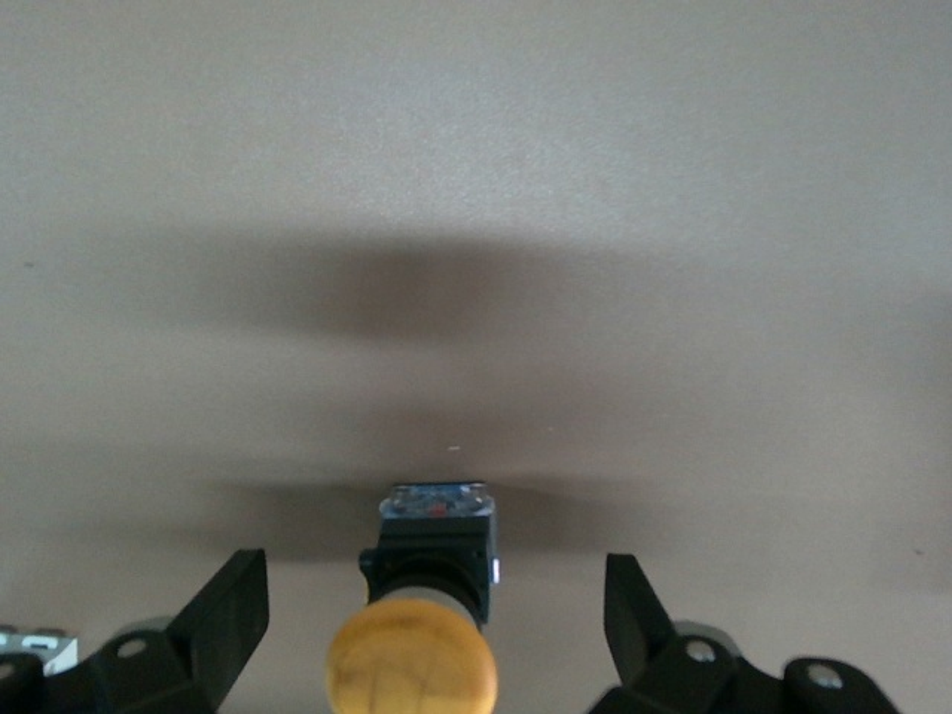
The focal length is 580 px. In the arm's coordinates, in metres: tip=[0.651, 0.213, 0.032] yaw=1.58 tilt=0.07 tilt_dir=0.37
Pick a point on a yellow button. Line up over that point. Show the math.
Yellow button: at (411, 664)
Spot straight below the gripper: (441, 568)
Gap right in the image ≈ -0.005 m
Gap up in the image ≈ 0.002 m
Image right, in the arm's axes = (cos(yaw), sin(yaw)) = (cos(1.58), sin(1.58)) = (-0.009, 1.000)
Image up, in the arm's axes = (-sin(yaw), cos(yaw)) = (-1.000, -0.009)
Move = gap right · image right + gap up · image up = -0.005 · (-0.009, 1.000) + 0.002 · (-1.000, -0.009) = (-0.002, -0.005) m
New position = tip + move = (0.651, 0.213) + (-0.002, -0.005) = (0.649, 0.208) m
Length of the move = √((-0.002)² + (-0.005)²) = 0.005 m
Lined up already (within 0.02 m)? 0.005 < 0.02, so yes
